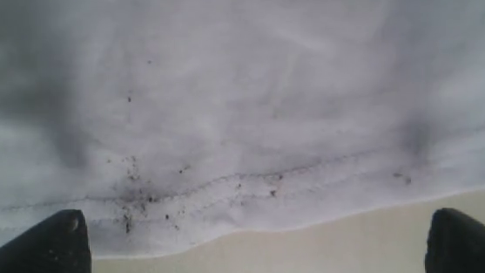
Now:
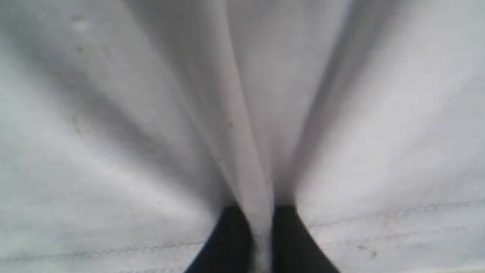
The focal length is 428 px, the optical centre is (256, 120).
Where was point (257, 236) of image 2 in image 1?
moved
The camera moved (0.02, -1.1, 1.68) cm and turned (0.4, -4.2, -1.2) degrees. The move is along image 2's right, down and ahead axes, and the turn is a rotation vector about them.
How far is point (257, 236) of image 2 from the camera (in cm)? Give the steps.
In image 1: it moved, so can't triangulate
Depth ≈ 10.0 cm
